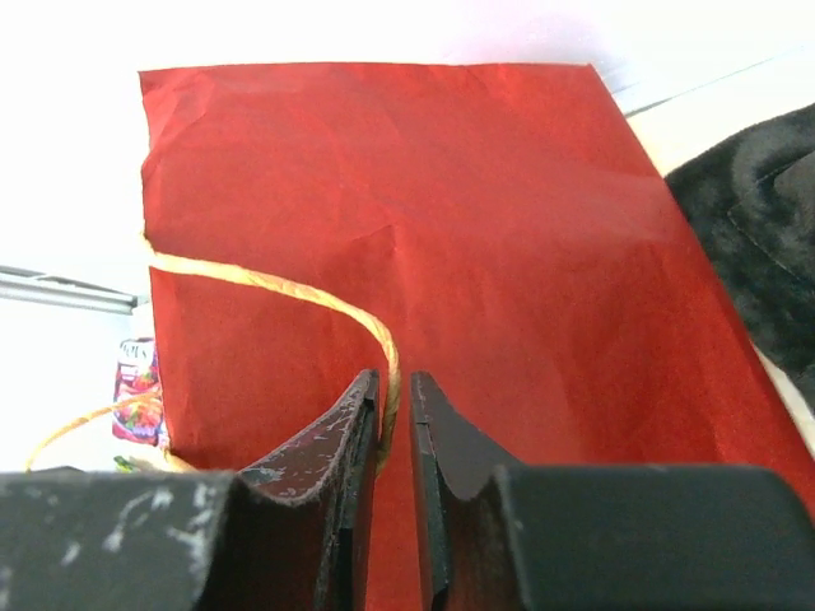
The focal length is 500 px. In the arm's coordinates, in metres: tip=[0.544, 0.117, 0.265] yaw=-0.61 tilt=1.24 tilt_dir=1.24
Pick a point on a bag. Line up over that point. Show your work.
Bag: pixel (485, 206)
Where the gripper would land: (492, 394)
Gap right in the picture ~ -0.007 m
Gap up in the picture ~ 0.089 m
Picture right, in the arm's axes = (cos(yaw), sin(yaw)) = (cos(-0.61), sin(-0.61)) = (0.820, -0.573)
Picture up, in the arm's axes = (-sin(yaw), cos(yaw)) = (0.573, 0.820)
Move = gap right * picture right + gap up * picture up = -0.007 * (0.820, -0.573) + 0.089 * (0.573, 0.820) = (0.045, 0.077) m
New position = tip + move = (0.544, 0.117) + (0.045, 0.077) = (0.589, 0.194) m
Length of the move = sqrt(0.045**2 + 0.077**2) = 0.089 m
Lined up to begin with (within 0.02 m)? 0.089 >= 0.02, so no
